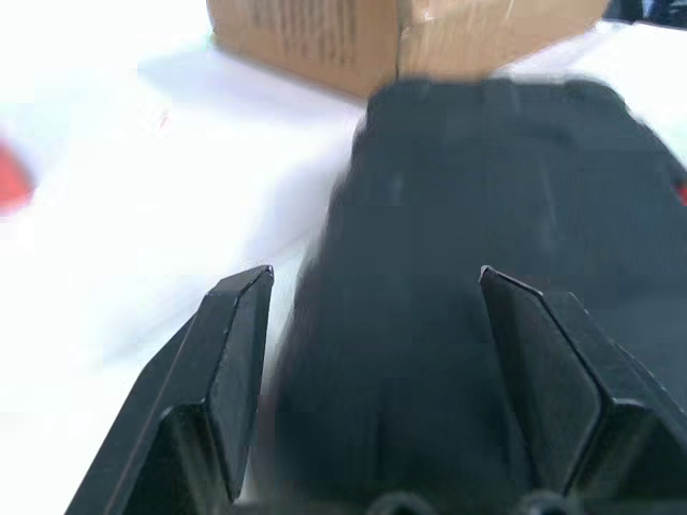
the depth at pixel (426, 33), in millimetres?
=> 329 mm
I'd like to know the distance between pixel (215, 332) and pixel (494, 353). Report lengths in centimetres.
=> 6.1 cm
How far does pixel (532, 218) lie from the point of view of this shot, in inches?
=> 5.5 in
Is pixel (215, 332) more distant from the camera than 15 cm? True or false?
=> false
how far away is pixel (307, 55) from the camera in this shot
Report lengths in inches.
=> 15.4 in
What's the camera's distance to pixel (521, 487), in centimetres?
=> 7.7 cm
